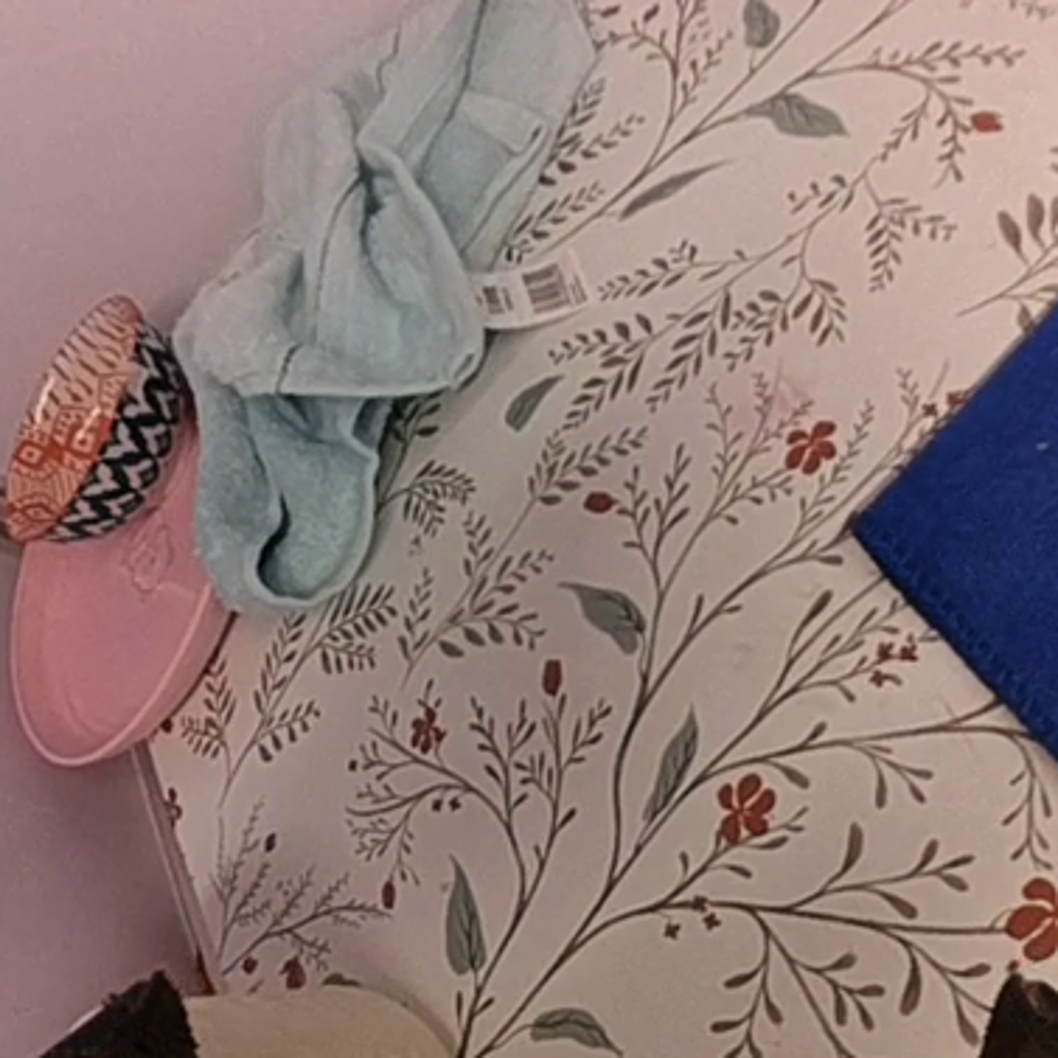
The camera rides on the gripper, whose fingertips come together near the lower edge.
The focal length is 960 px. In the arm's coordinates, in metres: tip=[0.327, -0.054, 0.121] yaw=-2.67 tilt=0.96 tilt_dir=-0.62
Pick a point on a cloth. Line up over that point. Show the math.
Cloth: pixel (385, 234)
Going straight down, the gripper lands at: (893, 972)
Gap right in the image ≈ -0.136 m
Gap up in the image ≈ 0.233 m
Image right, in the arm's axes = (cos(yaw), sin(yaw)) = (cos(-2.67), sin(-2.67)) = (-0.891, -0.454)
Image up, in the arm's axes = (-sin(yaw), cos(yaw)) = (0.454, -0.891)
Move = gap right × image right + gap up × image up = -0.136 × (-0.891, -0.454) + 0.233 × (0.454, -0.891) = (0.227, -0.146) m
New position = tip + move = (0.327, -0.054) + (0.227, -0.146) = (0.554, -0.200) m
Distance to move = √(0.227² + (-0.146)²) = 0.270 m
Lined up to begin with (within 0.02 m)? 0.270 ≥ 0.02, so no
